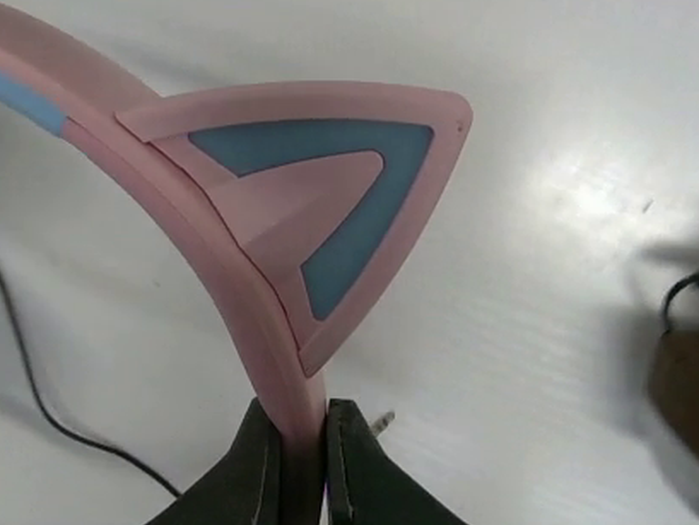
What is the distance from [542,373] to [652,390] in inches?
1.82

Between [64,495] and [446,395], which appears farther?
[64,495]

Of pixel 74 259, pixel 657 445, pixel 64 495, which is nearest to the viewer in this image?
pixel 657 445

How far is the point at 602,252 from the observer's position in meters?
0.258

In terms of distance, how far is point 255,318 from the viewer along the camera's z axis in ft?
0.367

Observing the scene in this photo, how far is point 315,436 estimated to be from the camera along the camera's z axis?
124 millimetres

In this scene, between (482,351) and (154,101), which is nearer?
(154,101)

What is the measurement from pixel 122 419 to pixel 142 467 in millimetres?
25

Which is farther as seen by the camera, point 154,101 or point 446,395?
point 446,395

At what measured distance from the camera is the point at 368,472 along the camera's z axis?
9.6 cm

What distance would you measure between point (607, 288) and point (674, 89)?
0.242 ft

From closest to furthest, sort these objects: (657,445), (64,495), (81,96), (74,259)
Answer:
(81,96), (657,445), (74,259), (64,495)

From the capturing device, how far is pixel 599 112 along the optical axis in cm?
25.2

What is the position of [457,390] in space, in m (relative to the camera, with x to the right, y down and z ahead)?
(0.044, 0.053, 0.276)

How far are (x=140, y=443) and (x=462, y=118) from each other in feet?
0.826

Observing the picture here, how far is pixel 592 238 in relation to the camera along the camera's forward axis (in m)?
0.258

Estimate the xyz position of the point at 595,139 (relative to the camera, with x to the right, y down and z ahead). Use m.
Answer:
(0.090, -0.045, 0.253)

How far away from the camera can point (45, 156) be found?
29.2 cm

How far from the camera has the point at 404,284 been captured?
0.273 metres

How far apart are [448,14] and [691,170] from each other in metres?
0.104

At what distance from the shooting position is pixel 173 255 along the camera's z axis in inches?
11.36

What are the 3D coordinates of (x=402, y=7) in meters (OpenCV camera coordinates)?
(0.019, -0.094, 0.258)

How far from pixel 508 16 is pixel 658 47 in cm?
5.3
